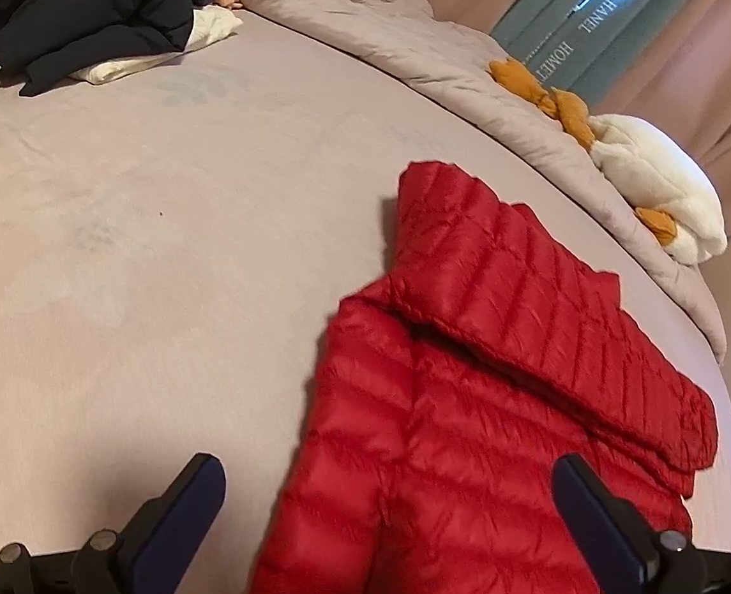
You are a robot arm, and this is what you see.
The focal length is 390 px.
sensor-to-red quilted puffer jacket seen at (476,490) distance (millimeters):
188
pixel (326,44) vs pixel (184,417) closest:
pixel (184,417)
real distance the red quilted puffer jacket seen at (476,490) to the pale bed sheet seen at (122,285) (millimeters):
230
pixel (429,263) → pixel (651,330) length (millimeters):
522
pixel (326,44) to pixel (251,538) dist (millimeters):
738
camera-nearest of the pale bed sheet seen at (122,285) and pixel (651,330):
pale bed sheet seen at (122,285)
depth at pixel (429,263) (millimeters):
239
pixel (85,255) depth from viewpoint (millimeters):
193
